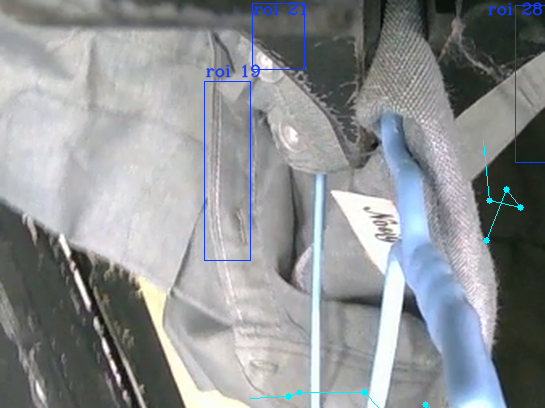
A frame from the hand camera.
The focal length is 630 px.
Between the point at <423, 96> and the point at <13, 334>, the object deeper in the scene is the point at <13, 334>.
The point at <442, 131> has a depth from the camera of 9.1 cm.
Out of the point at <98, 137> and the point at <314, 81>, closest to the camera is the point at <314, 81>.
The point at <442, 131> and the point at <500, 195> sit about 30.9 cm from each other.
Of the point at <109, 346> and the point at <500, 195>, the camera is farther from the point at <109, 346>.
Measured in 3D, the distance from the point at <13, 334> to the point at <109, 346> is 6.9 cm.
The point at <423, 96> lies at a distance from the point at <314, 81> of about 1.6 cm.
